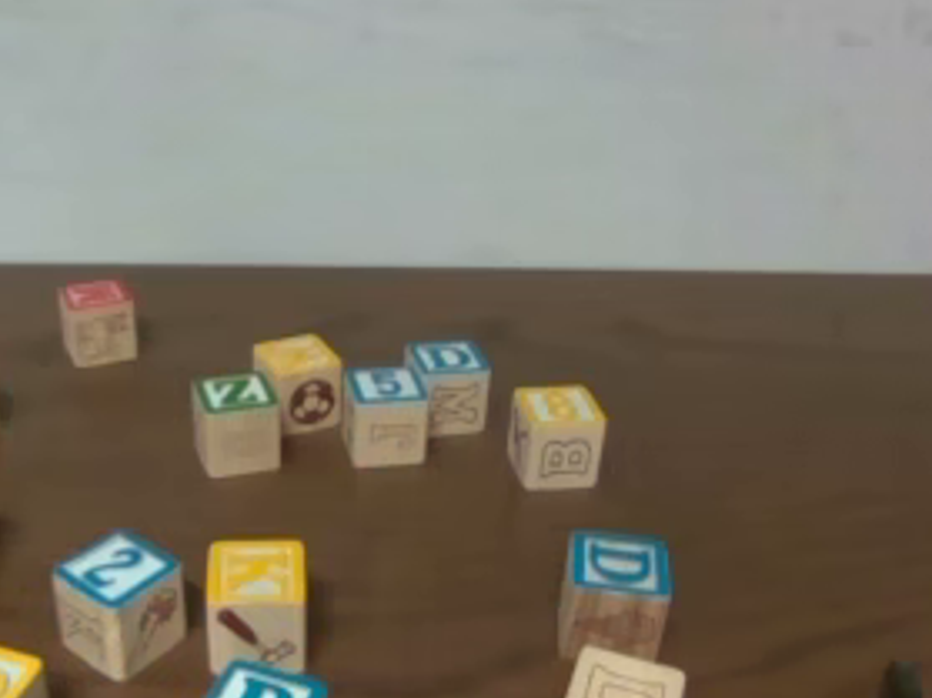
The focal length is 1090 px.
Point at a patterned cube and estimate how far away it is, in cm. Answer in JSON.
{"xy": [115, 586], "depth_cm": 33.3}
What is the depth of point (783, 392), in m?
0.516
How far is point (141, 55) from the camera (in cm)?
56.8
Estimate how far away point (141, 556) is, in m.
0.346
